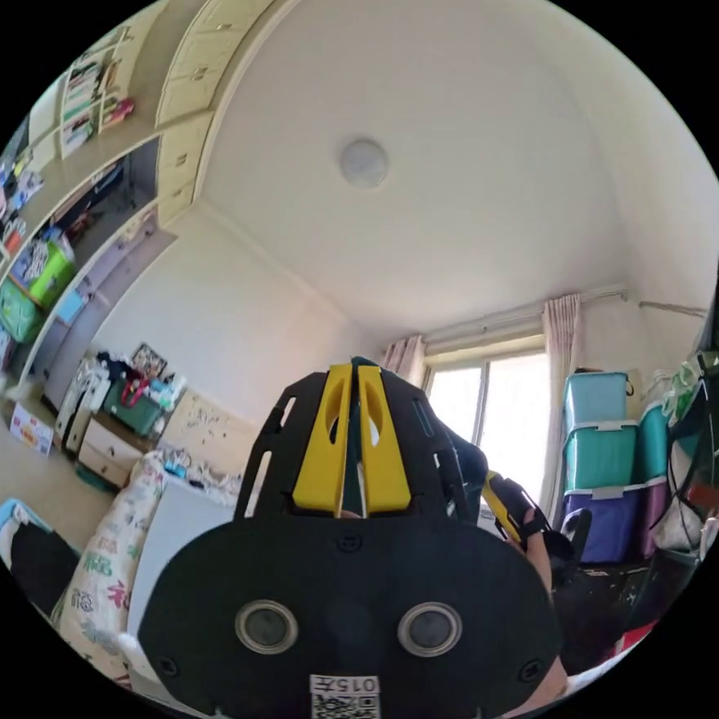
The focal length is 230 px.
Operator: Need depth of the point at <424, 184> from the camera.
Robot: 1343 mm
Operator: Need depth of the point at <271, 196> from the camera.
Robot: 1755 mm
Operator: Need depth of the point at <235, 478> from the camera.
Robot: 1582 mm
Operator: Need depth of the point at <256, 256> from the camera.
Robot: 2431 mm
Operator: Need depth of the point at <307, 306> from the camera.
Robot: 2817 mm
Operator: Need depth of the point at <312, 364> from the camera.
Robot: 2754 mm
